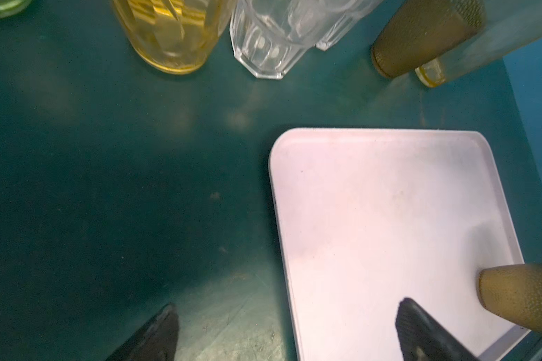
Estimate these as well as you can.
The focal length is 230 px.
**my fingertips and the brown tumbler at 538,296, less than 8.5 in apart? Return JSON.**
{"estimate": false}

